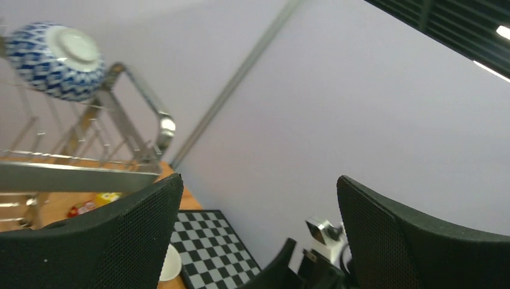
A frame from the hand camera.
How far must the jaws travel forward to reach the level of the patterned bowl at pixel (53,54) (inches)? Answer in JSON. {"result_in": 8.3}
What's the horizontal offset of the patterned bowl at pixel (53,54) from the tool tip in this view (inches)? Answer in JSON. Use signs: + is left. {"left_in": 10.4}
